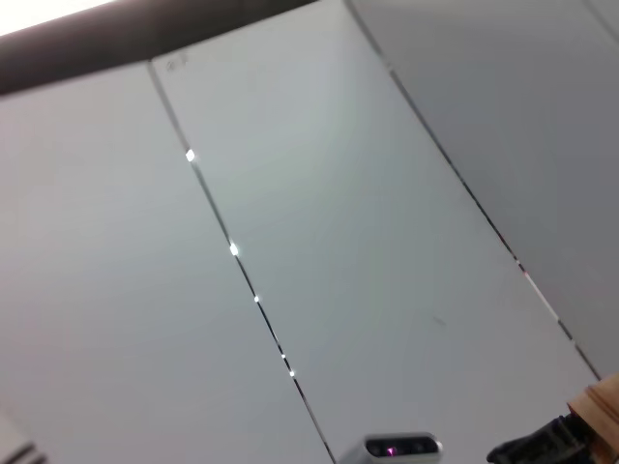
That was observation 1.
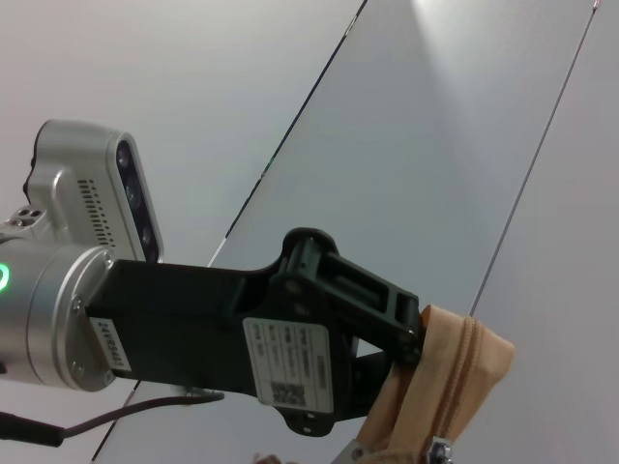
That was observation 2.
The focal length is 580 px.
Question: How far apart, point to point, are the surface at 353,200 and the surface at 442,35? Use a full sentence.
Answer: The Euclidean distance from the surface at 353,200 to the surface at 442,35 measures 302 mm.

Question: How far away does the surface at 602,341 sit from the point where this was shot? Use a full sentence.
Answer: The camera sees the surface at 602,341 at a depth of 491 mm.

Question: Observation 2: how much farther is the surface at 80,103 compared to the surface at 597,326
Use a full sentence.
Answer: With the surface at 597,326 set to zero depth, the surface at 80,103 sits at 198 mm.

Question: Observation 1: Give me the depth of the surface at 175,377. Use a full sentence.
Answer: The range from the camera to the surface at 175,377 is 865 mm.

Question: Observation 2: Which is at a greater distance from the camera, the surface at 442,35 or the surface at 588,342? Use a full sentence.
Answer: Of the surface at 442,35 and the surface at 588,342, the camera is farther from the surface at 442,35.

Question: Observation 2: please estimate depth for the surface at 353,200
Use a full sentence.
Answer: The distance from the camera to the surface at 353,200 comes out to 765 mm.

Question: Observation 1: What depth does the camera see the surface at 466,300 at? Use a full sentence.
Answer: The distance from the camera to the surface at 466,300 is 934 mm.

